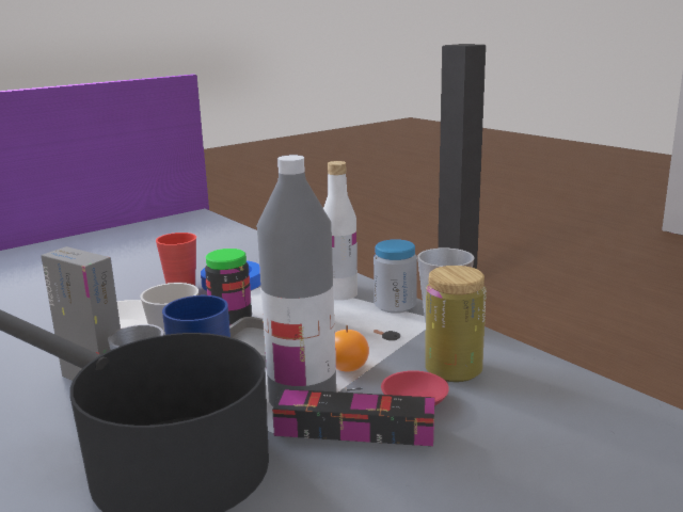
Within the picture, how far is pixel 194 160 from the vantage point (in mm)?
1746

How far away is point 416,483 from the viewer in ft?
2.442

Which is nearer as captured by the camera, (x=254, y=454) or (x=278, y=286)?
(x=254, y=454)

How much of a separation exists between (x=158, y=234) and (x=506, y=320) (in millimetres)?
1423

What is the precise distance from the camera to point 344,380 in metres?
0.952

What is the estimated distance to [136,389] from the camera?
2.723ft

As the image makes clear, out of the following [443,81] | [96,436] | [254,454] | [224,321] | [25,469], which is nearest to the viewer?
[96,436]

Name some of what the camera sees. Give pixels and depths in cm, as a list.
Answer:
- bottle (342, 233): 117.2 cm
- jar (395, 275): 112.8 cm
- pot (163, 394): 85.0 cm
- box (81, 300): 90.0 cm

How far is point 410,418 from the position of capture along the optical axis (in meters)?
0.797

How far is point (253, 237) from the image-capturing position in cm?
156.0

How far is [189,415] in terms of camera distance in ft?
2.843

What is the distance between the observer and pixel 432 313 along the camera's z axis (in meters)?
0.921

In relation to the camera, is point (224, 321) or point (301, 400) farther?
point (224, 321)

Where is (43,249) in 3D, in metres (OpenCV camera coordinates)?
(-0.643, -0.015, 1.520)

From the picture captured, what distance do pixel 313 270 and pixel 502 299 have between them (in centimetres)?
204.6

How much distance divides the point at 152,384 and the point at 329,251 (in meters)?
0.264

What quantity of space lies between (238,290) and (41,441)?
1.217ft

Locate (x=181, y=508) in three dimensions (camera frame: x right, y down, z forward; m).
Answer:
(-0.154, 0.244, 0.684)
